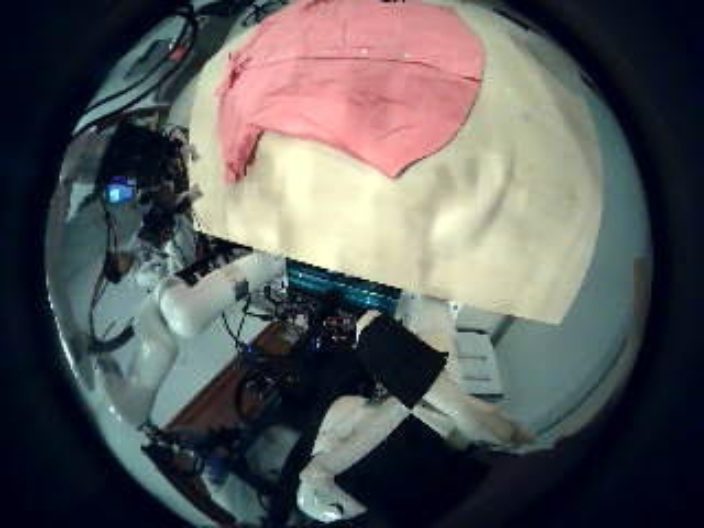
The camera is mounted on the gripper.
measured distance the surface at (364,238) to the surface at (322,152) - 173 millimeters
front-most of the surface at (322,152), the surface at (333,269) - the surface at (322,152)
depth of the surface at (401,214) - 255 millimeters
